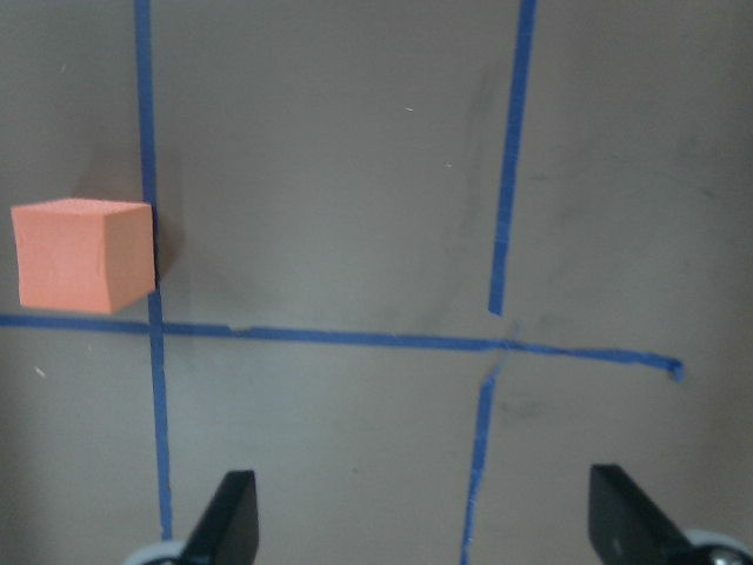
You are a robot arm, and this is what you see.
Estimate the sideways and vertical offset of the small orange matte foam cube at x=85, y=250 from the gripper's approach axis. Left 189 mm / up 61 mm.
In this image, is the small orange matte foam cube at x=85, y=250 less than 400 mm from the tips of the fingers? Yes.
